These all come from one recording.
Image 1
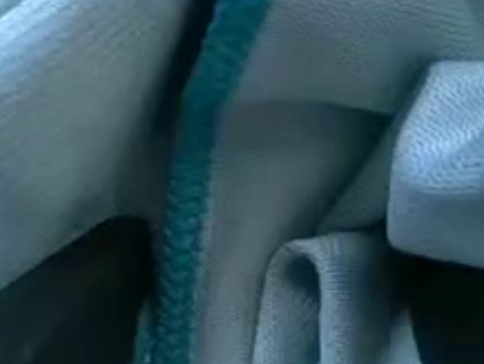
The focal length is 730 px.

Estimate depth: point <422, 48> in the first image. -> 3.2 inches
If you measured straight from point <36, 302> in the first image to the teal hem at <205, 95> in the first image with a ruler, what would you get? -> 1.1 inches
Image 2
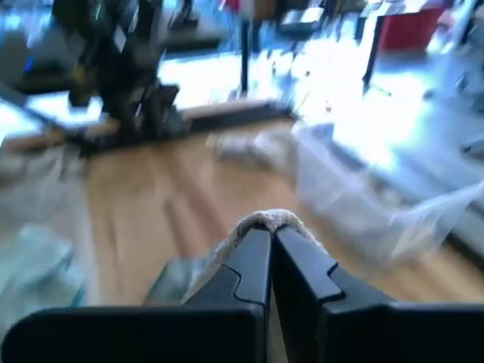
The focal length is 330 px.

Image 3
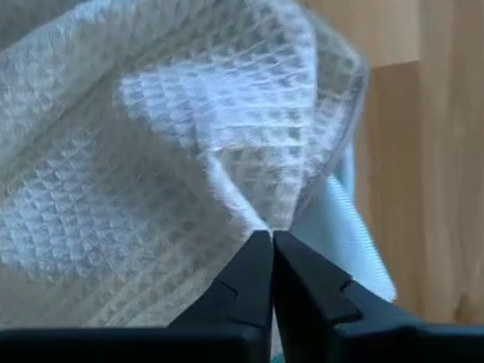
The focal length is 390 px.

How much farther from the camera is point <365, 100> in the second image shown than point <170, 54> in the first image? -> 124.9 inches
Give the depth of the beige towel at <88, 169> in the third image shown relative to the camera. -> 6.7 inches
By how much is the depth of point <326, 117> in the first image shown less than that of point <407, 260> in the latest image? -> 6.2 inches
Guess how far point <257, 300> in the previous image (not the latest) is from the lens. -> 2.4 inches
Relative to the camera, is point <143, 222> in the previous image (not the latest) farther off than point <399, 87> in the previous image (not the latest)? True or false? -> false
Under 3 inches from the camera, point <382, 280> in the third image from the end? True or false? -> false
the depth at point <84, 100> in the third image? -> 6.6 inches
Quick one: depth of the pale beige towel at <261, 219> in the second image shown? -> 4.1 inches
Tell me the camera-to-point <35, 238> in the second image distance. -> 16.9 inches
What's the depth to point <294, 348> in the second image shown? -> 3.1 inches
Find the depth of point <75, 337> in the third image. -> 1.4 inches
